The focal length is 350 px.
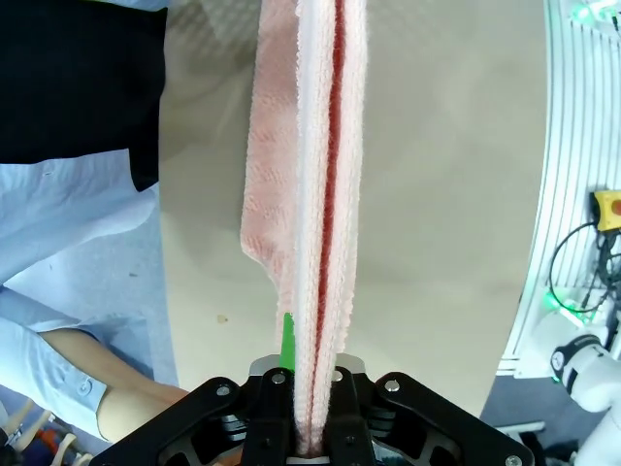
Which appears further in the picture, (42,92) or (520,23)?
(520,23)

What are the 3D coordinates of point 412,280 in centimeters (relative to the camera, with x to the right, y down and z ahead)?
(15.8, 6.4, 51.6)

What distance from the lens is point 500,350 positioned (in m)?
0.534

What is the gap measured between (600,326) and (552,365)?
0.539 ft

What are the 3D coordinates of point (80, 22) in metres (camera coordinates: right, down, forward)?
(-0.270, -0.254, 0.295)

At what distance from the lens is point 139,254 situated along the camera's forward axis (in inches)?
60.63

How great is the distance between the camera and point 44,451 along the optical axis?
1.842 meters

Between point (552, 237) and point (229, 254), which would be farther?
point (552, 237)

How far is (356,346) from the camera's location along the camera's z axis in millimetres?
554

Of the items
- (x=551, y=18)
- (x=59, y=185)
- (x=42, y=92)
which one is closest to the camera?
(x=42, y=92)

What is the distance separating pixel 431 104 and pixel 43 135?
49.6 centimetres

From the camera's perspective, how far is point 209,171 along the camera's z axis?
502 mm

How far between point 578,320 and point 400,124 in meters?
0.567

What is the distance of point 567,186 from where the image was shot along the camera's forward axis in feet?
1.904

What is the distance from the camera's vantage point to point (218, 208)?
1.690 ft

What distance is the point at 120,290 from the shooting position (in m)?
1.605

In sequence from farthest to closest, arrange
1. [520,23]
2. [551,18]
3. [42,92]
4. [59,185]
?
[551,18]
[520,23]
[59,185]
[42,92]

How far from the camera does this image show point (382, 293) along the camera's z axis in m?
0.526

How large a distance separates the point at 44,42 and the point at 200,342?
521 millimetres

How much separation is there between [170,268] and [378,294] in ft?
1.112

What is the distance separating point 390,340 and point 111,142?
0.517 meters

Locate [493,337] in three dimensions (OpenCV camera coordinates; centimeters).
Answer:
(31.6, 17.0, 52.9)

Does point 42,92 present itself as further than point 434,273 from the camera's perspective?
No
